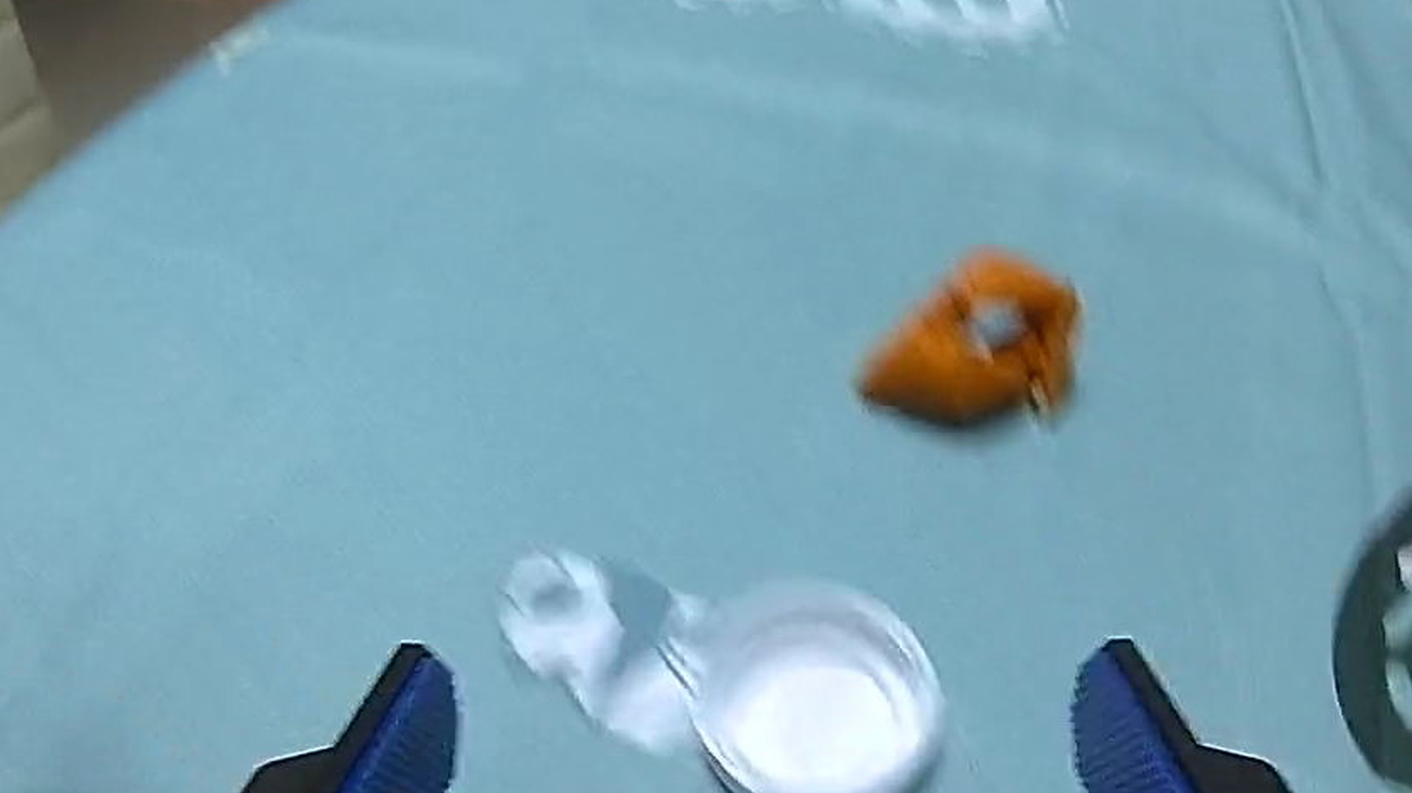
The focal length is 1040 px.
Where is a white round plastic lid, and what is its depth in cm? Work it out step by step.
Location: (816, 707)
Endpoints: (693, 701), (942, 708)
Size in pixels = √((942 − 693)² + (708 − 701)²) = 249 px
Real size ≈ 4.2 cm
Depth = focal length × real size / size in pixels = 1040 × 4.2 / 249 = 17.5 cm
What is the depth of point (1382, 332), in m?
0.25
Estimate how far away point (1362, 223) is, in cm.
28.3
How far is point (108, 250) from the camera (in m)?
0.26
